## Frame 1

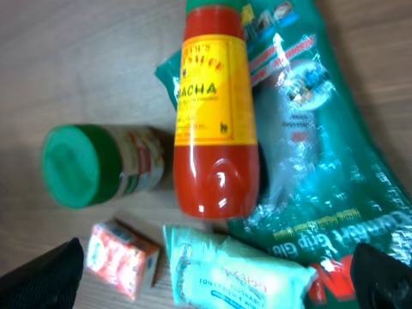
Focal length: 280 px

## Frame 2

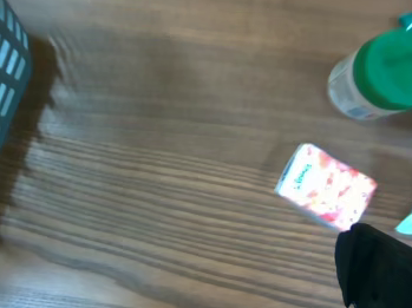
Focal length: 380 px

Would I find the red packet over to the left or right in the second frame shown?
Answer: right
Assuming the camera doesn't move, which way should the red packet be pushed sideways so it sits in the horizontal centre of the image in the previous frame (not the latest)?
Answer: right
